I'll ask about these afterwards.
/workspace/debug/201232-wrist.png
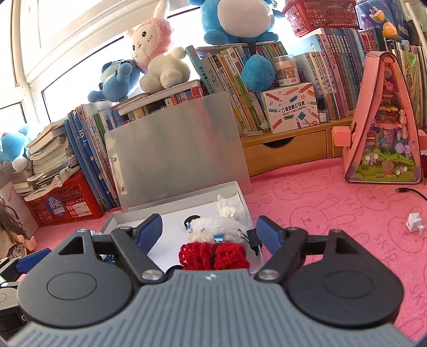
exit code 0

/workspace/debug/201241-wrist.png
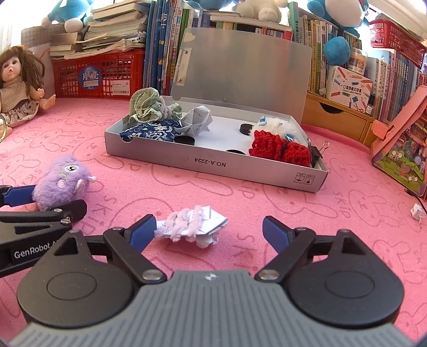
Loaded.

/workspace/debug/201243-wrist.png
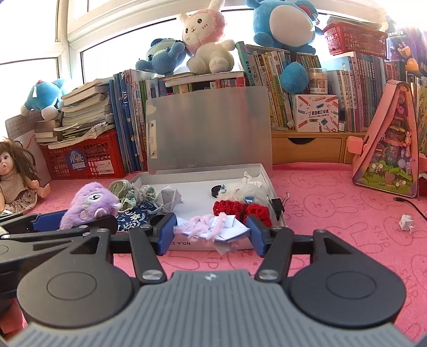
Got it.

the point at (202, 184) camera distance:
0.458 m
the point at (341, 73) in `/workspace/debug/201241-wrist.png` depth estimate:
0.377 m
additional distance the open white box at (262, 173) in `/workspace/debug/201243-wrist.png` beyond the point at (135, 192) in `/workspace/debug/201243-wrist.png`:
0.067 m
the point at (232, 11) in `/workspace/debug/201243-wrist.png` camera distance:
0.523 m
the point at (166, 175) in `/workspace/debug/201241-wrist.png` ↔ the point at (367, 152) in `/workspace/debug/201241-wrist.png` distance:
0.508 m
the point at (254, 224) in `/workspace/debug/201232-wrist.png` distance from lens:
0.317 m
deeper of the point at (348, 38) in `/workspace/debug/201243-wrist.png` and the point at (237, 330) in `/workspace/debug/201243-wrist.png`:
the point at (348, 38) in `/workspace/debug/201243-wrist.png`
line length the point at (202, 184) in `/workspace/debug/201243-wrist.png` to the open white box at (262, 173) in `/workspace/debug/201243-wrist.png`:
0.139 m
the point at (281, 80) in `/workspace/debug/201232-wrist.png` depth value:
0.395 m
